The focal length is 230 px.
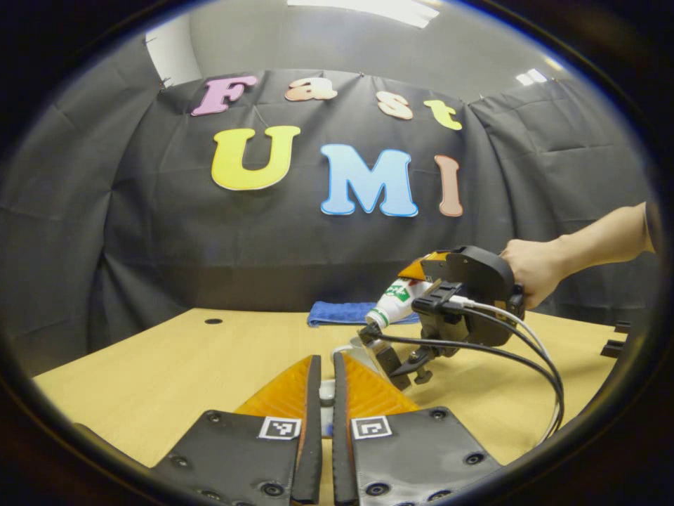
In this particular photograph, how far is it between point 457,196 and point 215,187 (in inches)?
41.16

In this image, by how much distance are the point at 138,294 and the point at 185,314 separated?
9.70 inches

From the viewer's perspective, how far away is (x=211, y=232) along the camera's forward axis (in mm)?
724

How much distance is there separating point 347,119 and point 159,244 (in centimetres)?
99.1

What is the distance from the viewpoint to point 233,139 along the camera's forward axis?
0.744 meters

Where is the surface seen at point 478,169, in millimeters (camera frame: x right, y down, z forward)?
(769, -508, 954)

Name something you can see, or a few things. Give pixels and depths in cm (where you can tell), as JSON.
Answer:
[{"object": "folded blue cloth", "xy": [339, 313], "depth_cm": 69.3}, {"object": "table", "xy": [153, 379], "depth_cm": 22.9}, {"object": "teapot lid", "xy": [326, 392]}, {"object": "tilted bottle", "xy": [395, 299]}]

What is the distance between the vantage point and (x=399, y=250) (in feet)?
2.796

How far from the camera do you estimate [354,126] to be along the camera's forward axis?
0.856m

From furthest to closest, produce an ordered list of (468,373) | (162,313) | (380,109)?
(380,109) > (162,313) > (468,373)

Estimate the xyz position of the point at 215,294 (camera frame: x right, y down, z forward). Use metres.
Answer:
(-0.465, 0.182, 0.761)

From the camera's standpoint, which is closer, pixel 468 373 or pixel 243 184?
pixel 468 373

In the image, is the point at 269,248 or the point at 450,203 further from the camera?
the point at 450,203

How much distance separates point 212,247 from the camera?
726 millimetres

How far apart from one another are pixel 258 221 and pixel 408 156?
28.21 inches

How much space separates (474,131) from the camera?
972mm

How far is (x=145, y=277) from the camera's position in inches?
25.35

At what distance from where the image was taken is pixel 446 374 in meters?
0.330
